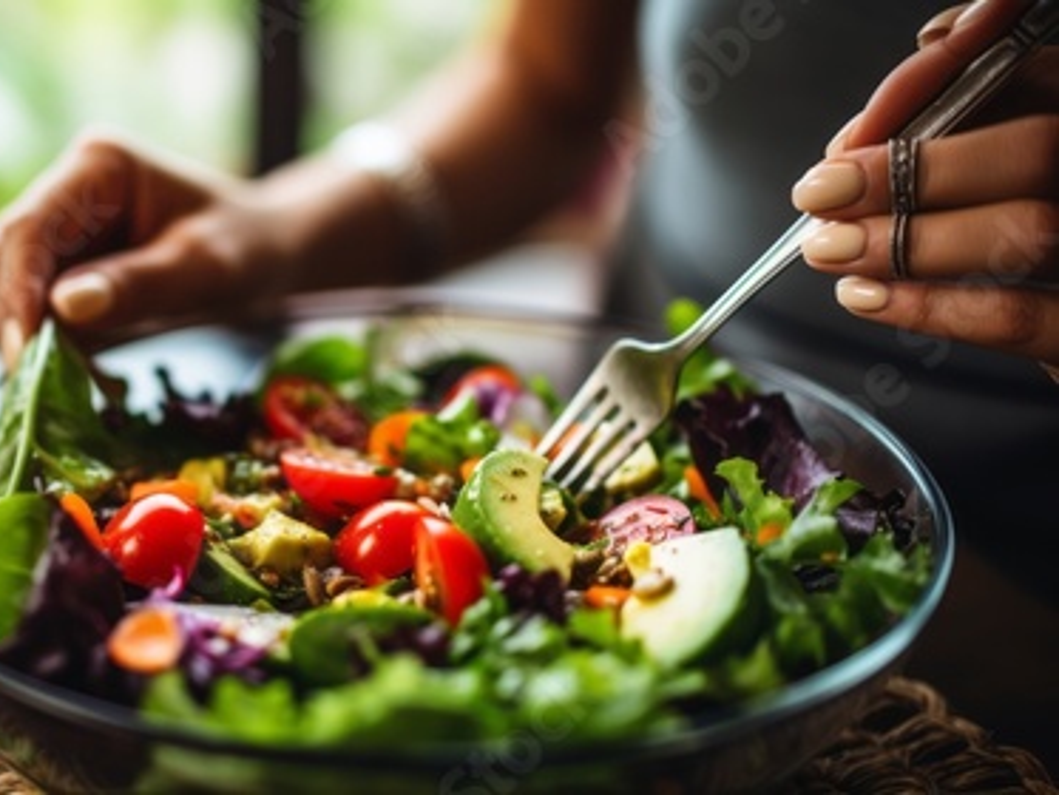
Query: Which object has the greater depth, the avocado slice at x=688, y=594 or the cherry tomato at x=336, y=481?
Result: I'd go with the cherry tomato.
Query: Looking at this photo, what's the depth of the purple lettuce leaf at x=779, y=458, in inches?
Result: Estimated at 24 inches.
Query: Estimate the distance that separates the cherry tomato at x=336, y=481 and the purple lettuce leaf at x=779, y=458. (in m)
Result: Around 0.12 metres, point to point.
